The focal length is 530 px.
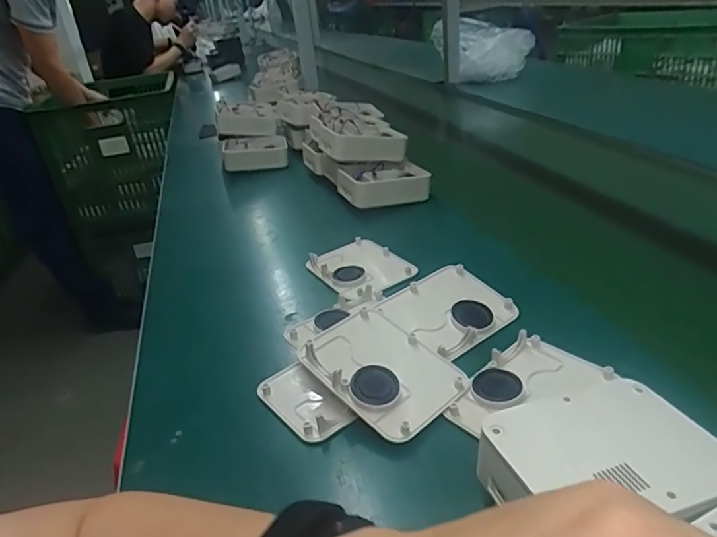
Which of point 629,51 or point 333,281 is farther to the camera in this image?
point 629,51

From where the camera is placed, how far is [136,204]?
1.966 metres

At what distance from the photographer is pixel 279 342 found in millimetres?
522

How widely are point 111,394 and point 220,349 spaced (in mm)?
1465

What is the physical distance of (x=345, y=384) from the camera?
0.423 meters

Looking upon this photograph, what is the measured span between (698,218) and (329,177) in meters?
0.649

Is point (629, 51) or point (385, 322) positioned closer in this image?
point (385, 322)

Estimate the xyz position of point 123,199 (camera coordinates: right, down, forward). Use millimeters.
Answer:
(-870, -255, 1945)

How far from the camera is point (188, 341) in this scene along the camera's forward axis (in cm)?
55.1

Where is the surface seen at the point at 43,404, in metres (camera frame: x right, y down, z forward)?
(-1.027, 0.445, 1.719)

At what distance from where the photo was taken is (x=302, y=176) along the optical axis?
41.27 inches

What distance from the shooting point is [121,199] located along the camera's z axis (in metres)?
1.945

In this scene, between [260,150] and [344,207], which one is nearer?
[344,207]

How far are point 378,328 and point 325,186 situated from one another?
0.517 metres

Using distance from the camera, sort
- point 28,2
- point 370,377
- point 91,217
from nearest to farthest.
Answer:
1. point 370,377
2. point 28,2
3. point 91,217

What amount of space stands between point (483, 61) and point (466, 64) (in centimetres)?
5.0

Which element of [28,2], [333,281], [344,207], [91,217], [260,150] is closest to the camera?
[333,281]

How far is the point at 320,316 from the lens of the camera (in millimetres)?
523

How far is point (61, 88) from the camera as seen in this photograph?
1.826m

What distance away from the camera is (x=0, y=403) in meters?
1.684

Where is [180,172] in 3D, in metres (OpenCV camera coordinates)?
(-0.395, -0.213, 1.168)

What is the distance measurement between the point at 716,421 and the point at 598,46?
1821 mm

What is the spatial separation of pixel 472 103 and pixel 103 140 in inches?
46.98
